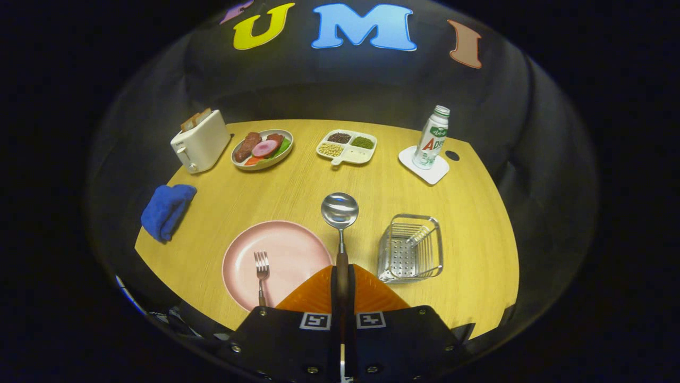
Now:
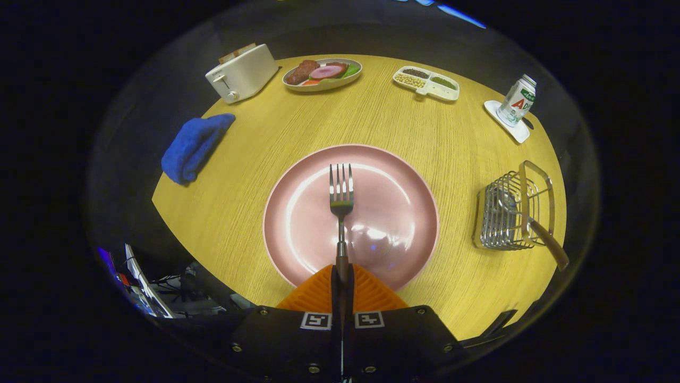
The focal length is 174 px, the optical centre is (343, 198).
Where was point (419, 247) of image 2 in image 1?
hidden
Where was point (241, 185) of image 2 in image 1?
[206, 247]
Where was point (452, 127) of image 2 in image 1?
[360, 191]
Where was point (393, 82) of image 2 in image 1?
[317, 154]
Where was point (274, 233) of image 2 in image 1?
[230, 281]
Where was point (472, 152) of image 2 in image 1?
[376, 208]
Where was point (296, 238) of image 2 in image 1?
[244, 284]
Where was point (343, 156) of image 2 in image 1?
[272, 228]
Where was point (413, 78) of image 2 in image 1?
[333, 147]
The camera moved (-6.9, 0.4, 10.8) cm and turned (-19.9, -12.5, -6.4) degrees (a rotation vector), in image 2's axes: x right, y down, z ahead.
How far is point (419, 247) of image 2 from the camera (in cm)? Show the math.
Match in image 1: hidden, so can't triangulate
Estimated depth ≈ 17.8 cm
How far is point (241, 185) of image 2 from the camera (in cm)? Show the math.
Match in image 1: (206, 247)
Lens distortion: too large to triangulate
Estimated depth ≈ 24.8 cm
